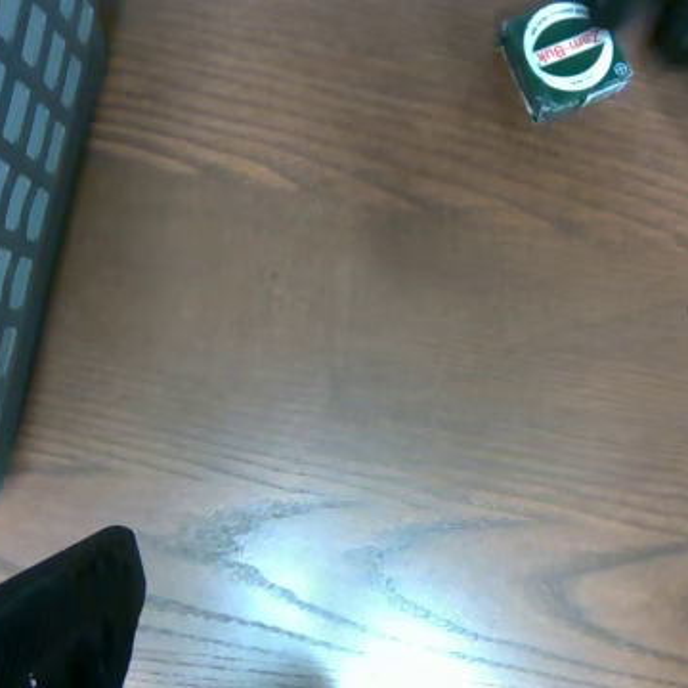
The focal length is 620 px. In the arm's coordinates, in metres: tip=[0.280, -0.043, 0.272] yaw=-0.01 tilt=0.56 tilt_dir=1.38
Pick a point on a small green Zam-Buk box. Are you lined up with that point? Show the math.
Small green Zam-Buk box: at (560, 54)
Going straight down, the gripper lands at: (382, 443)
Gap right in the picture ≈ 0.102 m
Gap up in the picture ≈ 0.237 m
Picture right, in the arm's axes = (cos(yaw), sin(yaw)) = (cos(-0.01), sin(-0.01)) = (1.000, -0.010)
Picture up, in the arm's axes = (-sin(yaw), cos(yaw)) = (0.010, 1.000)
Move = gap right × picture right + gap up × picture up = 0.102 × (1.000, -0.010) + 0.237 × (0.010, 1.000) = (0.104, 0.236) m
New position = tip + move = (0.280, -0.043) + (0.104, 0.236) = (0.384, 0.193) m
Length of the move = √(0.104² + 0.236²) = 0.258 m
Lined up (within 0.02 m)? 0.258 ≥ 0.02, so no
